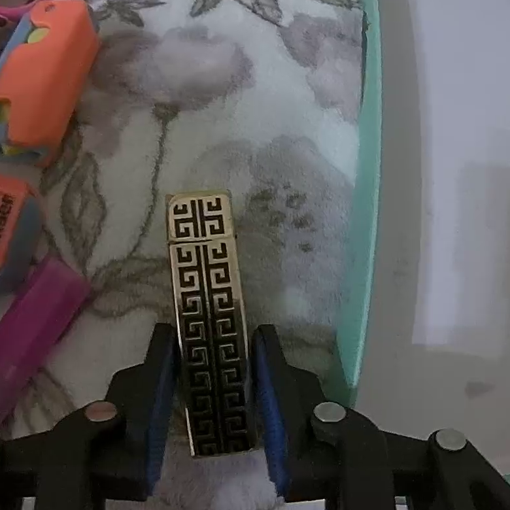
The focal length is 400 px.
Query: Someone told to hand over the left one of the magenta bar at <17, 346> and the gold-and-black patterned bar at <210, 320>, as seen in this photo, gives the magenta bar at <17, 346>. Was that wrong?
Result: no
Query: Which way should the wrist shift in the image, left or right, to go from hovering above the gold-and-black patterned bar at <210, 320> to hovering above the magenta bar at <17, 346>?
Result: left
